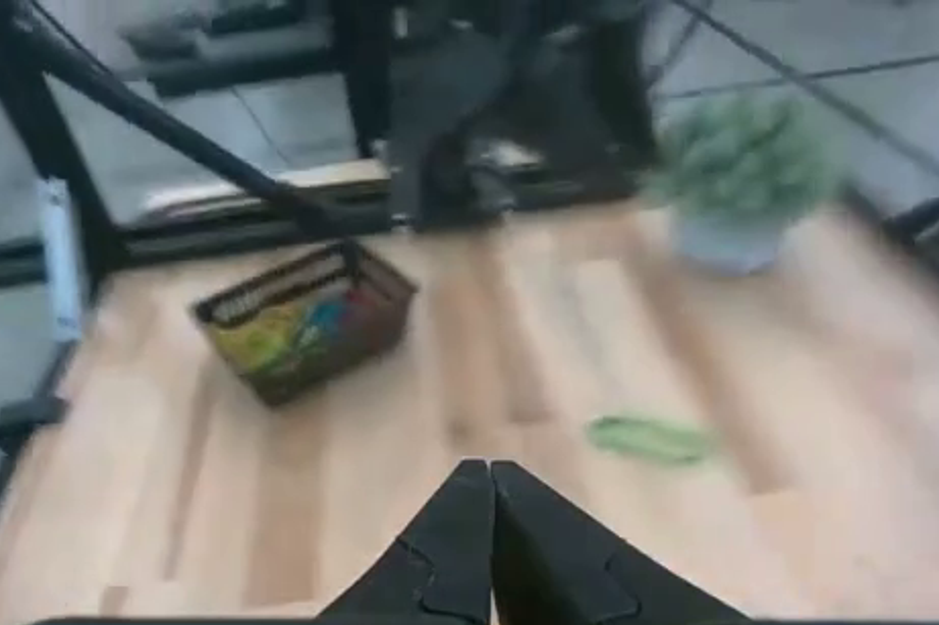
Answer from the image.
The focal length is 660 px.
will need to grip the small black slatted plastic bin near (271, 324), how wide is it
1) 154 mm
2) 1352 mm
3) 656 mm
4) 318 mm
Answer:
1
